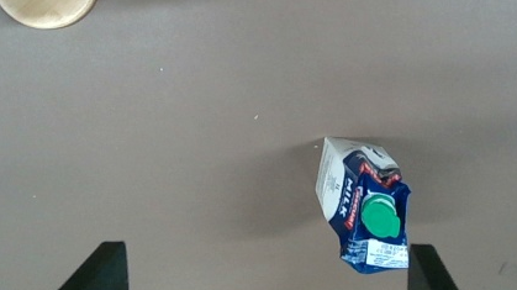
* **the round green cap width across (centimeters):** 2.9
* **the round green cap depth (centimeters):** 40.7
